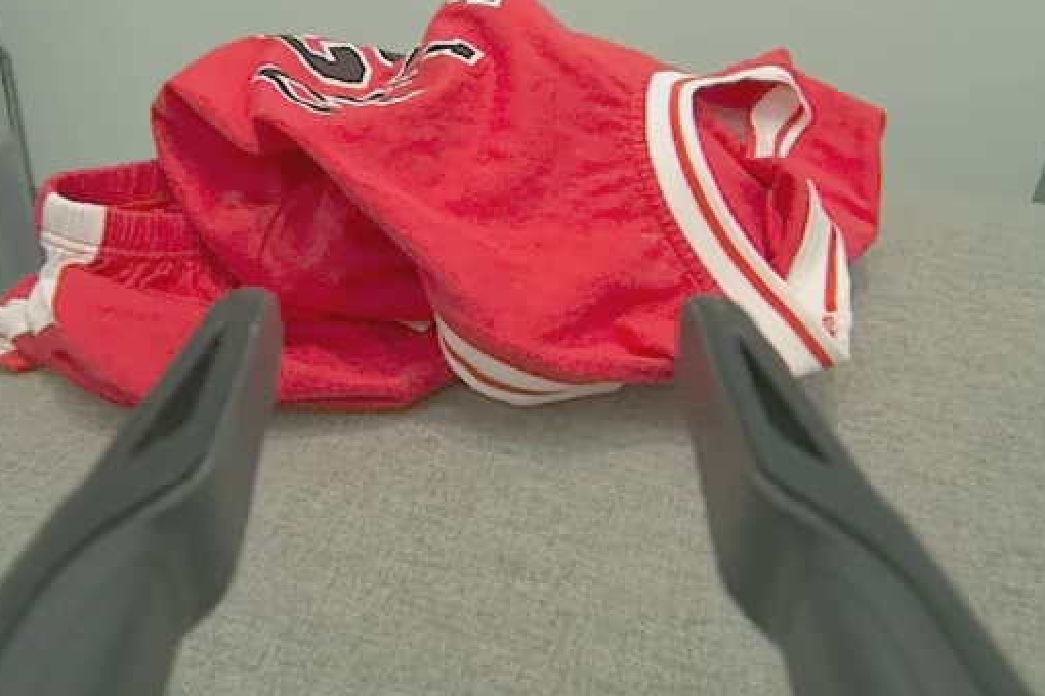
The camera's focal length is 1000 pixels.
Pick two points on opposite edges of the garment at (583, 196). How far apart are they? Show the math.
Real size ≈ 26.9 cm
Edges: (157, 159), (875, 222)
Size in the image = √((875 − 157)² + (222 − 159)²) = 721 px
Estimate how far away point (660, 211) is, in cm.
31.9
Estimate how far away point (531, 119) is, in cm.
32.3
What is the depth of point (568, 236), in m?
0.312
